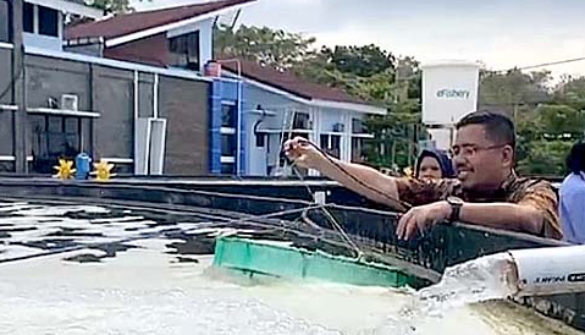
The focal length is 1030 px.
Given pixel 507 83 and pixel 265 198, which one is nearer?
pixel 265 198

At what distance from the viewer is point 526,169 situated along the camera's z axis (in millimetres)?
28932

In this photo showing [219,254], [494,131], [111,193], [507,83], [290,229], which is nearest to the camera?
[494,131]

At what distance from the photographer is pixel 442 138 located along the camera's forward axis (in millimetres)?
16410

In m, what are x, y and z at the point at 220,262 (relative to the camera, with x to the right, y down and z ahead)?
(-0.51, 0.67, 7.28)

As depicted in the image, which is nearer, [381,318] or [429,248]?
[381,318]

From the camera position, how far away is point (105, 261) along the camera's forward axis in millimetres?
7665

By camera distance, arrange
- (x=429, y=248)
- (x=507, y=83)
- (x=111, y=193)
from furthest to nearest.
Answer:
(x=507, y=83)
(x=111, y=193)
(x=429, y=248)

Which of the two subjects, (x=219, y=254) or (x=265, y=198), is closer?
(x=219, y=254)

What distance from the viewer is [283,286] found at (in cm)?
641

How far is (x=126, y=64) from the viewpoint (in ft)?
89.1

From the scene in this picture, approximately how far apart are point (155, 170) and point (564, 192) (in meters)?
23.6

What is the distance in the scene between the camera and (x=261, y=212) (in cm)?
1056

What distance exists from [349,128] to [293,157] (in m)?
30.0

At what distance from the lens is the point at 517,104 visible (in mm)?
35272

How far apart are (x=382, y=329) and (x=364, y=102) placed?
31623 mm

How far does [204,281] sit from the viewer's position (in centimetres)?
661

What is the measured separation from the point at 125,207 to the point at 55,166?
12663mm

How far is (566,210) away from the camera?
16.9 ft

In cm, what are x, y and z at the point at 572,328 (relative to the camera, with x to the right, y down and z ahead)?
(114, 66, 421)

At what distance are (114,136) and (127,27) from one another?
13.6 feet

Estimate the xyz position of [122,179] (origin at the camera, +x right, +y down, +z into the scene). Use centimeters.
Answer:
(-331, 23, 2014)

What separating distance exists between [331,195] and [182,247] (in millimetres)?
2951
